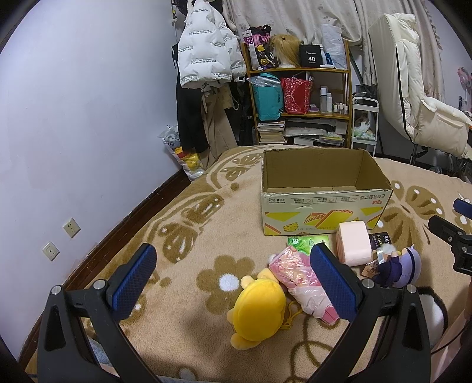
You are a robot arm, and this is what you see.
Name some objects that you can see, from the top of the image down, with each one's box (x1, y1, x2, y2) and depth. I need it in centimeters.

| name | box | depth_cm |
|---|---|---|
| white puffer jacket | [178, 0, 246, 88] | 77.3 |
| blonde wig | [270, 34, 301, 67] | 87.5 |
| black small box | [299, 44, 323, 68] | 84.2 |
| teal bag | [253, 73, 283, 121] | 107.4 |
| red bag | [281, 77, 312, 114] | 101.8 |
| cardboard box | [261, 147, 392, 235] | 42.2 |
| black small box | [369, 232, 392, 251] | 25.5 |
| green plastic packet | [288, 235, 331, 256] | 28.6 |
| pink plastic package | [269, 246, 339, 324] | 21.8 |
| yellow plush toy | [227, 268, 286, 350] | 18.3 |

